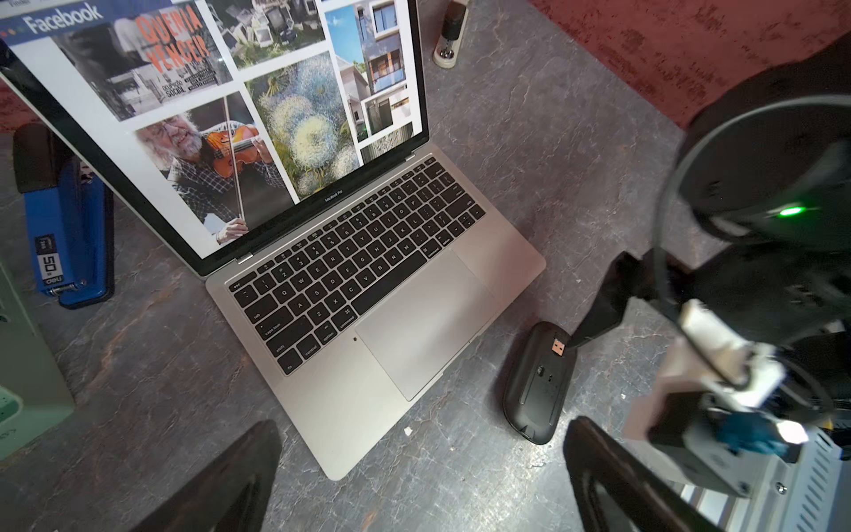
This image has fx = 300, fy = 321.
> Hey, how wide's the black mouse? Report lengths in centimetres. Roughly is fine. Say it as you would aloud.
Six centimetres
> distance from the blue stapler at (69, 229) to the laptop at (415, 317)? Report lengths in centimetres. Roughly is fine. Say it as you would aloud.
Thirty-one centimetres
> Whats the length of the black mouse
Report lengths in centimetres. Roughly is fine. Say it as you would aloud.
Eleven centimetres
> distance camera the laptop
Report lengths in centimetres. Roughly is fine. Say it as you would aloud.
Thirty-one centimetres
